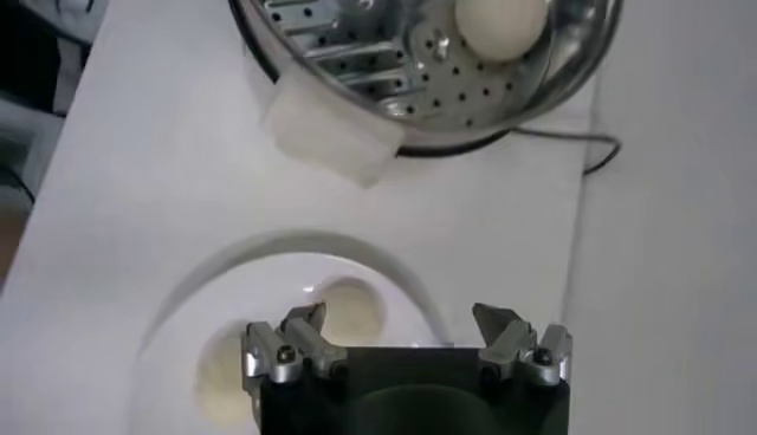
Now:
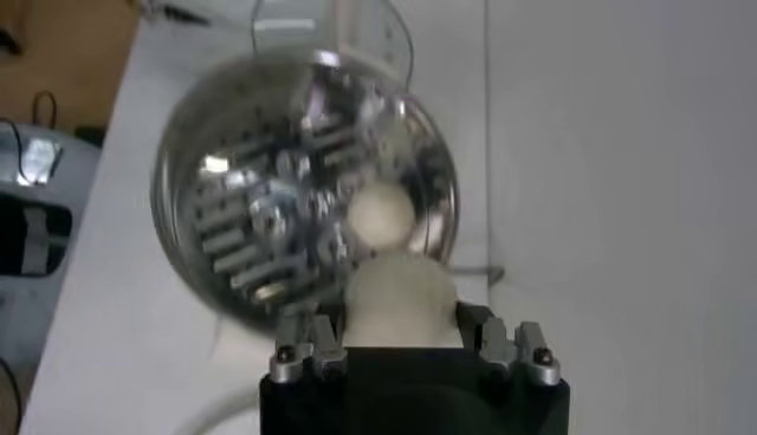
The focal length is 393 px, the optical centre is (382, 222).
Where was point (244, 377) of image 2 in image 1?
[288, 217]
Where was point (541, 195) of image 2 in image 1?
[662, 83]
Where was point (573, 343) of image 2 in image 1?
[669, 261]
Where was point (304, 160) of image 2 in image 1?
out of view
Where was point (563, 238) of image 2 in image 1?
[680, 139]
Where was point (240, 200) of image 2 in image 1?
out of view
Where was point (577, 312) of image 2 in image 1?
[681, 228]
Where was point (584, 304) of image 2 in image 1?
[691, 220]
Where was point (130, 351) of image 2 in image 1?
[159, 160]
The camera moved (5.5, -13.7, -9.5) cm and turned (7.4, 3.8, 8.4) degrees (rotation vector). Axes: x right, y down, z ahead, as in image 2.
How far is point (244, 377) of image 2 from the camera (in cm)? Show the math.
Same point in image 1: (288, 217)
Lens distortion: small
Corrected for the turn = (288, 217) rotated by (-7.4, -3.8, -8.4) degrees = (263, 284)
Disparity in y = 284 - 377 = -93 px
Pixels from centre = 284 - 222 = 62 px
Depth = (focal length * move down - pixels from centre * move ahead) / disparity = (393 * (-13.7) - 62 * (-9.5)) / (-93) = (-5384.1 - (-589)) / (-93) = -4795.1 / (-93) = 51.6 cm
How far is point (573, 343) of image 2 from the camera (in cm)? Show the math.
Same point in image 1: (669, 261)
Lens distortion: small
Corrected for the turn = (669, 261) rotated by (-7.4, -3.8, -8.4) degrees = (641, 270)
Disparity in y = 270 - 343 = -73 px
Pixels from centre = 270 - 222 = 48 px
Depth = (focal length * move down - pixels from centre * move ahead) / disparity = (393 * (-13.7) - 48 * (-9.5)) / (-73) = (-5384.1 - (-456)) / (-73) = -4928.1 / (-73) = 67.5 cm
